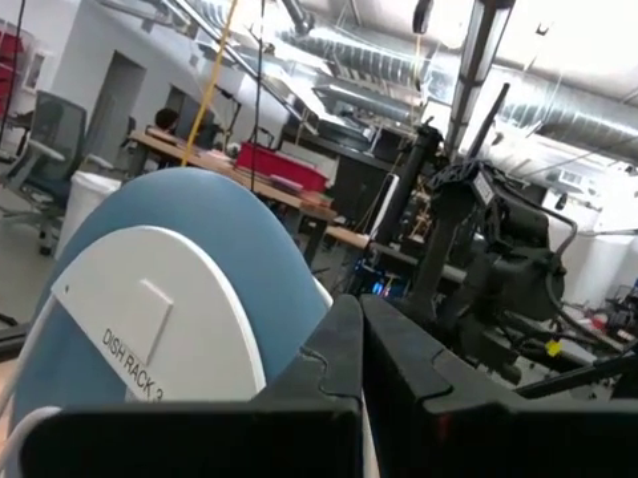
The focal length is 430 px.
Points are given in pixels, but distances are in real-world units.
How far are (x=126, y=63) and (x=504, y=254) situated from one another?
5235 mm

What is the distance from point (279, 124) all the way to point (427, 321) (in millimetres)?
4627

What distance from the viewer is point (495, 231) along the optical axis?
53.8 centimetres

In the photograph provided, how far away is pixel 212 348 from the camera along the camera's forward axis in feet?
0.495

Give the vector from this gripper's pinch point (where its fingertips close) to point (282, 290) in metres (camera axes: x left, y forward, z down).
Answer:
(0.023, 0.048, -0.001)

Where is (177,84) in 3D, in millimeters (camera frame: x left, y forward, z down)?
(1663, 5048, -1819)

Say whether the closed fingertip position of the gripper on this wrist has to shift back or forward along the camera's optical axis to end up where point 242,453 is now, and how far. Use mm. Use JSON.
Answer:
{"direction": "back", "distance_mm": 75}

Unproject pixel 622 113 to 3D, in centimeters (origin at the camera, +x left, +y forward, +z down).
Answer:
(-260.6, 366.6, -107.8)

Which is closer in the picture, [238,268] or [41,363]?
[238,268]

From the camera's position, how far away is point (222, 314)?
152 millimetres

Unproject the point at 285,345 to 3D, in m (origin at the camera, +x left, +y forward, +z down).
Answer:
(0.011, 0.140, 0.035)

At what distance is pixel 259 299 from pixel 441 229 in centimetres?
66.0

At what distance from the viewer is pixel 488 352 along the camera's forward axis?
0.490 meters

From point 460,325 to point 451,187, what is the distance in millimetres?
313

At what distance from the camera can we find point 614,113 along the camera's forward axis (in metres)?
3.679

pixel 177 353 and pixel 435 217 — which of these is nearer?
pixel 177 353

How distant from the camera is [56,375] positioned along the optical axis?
0.714 feet

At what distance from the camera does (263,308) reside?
0.155 m

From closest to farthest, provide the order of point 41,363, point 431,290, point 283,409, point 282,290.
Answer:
point 283,409 < point 282,290 < point 41,363 < point 431,290

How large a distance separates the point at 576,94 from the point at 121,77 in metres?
4.575

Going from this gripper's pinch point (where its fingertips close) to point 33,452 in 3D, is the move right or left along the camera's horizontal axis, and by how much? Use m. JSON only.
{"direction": "left", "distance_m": 0.033}

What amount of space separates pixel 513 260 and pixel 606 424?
521 mm

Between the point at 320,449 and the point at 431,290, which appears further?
the point at 431,290

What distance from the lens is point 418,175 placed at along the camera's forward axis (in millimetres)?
1364

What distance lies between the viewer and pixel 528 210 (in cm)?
56.4

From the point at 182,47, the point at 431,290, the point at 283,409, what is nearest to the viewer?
the point at 283,409

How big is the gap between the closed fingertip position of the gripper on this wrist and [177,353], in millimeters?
83
